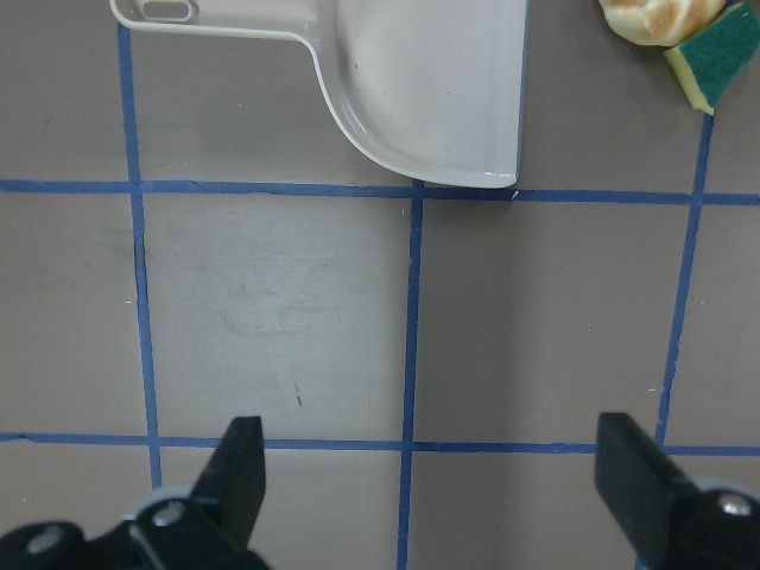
| the croissant offset from the jaw tips along pointing direction | 309 mm |
| TCP aim correction toward the croissant | right 178 mm, up 178 mm |
